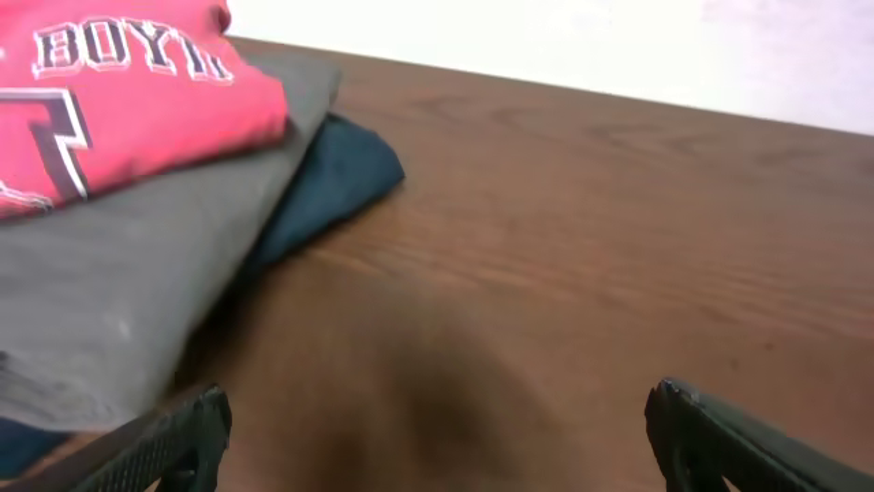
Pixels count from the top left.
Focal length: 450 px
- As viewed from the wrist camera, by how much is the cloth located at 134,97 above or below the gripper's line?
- Up by 4.4 cm
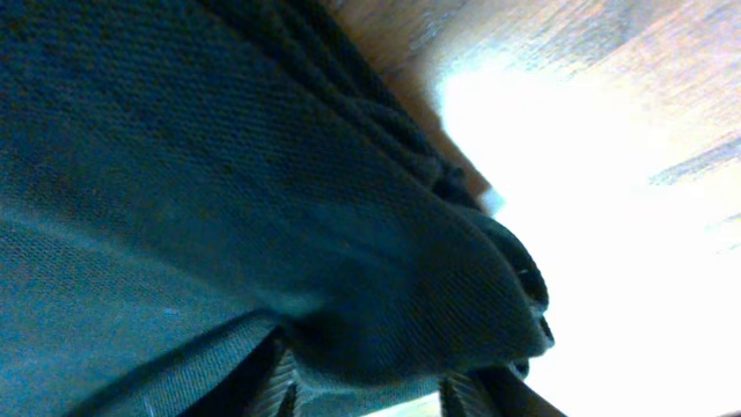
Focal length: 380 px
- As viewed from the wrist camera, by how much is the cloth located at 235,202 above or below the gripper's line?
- Up by 4.2 cm
